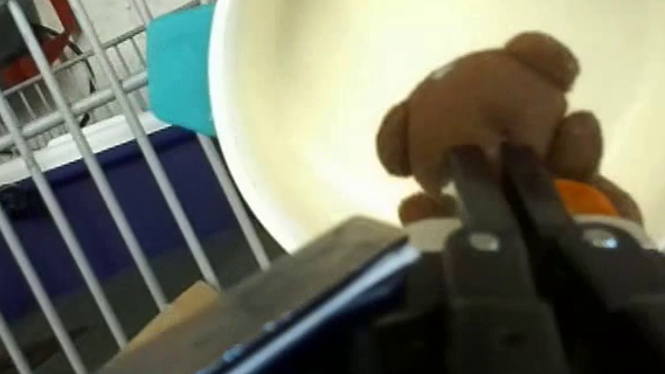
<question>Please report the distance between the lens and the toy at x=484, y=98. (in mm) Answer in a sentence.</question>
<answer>I'd estimate 175 millimeters.</answer>
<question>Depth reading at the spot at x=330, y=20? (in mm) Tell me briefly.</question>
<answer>About 233 millimeters.</answer>
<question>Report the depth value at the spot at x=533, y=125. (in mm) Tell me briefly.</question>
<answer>Roughly 172 millimeters.</answer>
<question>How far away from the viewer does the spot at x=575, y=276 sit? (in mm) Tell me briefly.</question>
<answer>119 millimeters or so.</answer>
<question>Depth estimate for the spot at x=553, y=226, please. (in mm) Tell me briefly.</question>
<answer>Close to 132 millimeters.</answer>
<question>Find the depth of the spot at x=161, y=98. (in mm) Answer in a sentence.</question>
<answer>The depth is 225 millimeters.</answer>
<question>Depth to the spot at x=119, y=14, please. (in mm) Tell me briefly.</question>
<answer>Maybe 975 millimeters.</answer>
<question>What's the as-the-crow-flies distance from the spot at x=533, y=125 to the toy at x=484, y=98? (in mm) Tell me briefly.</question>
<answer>Around 11 millimeters.</answer>
